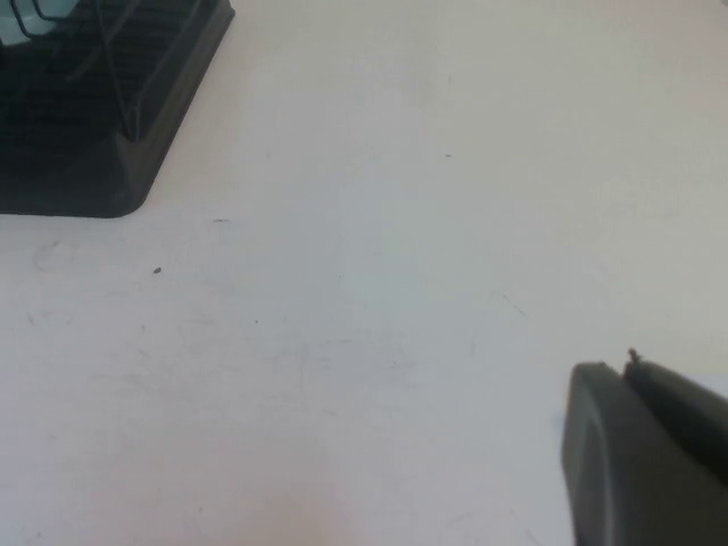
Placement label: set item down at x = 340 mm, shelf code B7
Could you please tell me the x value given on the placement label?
The x value on the placement label is 340 mm.
Okay, how far behind pixel (x=645, y=419) does pixel (x=714, y=49) sit? [inches] Just the number.
16.5
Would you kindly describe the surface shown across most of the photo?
It is a flat, whitish surface with a few small marks and scuffs.
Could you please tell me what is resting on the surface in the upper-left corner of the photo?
A slatted rack
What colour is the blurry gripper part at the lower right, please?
Dark grey
